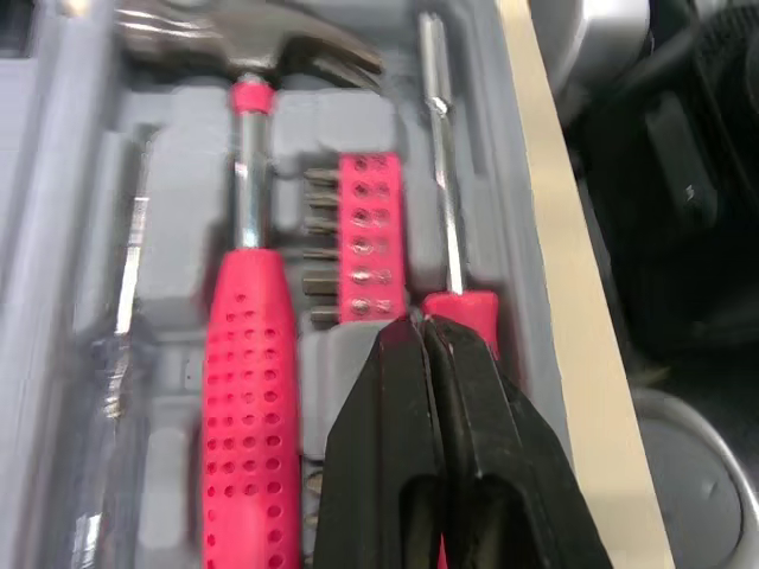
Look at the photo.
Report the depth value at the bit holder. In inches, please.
Roughly 4.7 inches.

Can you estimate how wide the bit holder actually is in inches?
About 0.7 inches, judging by the image.

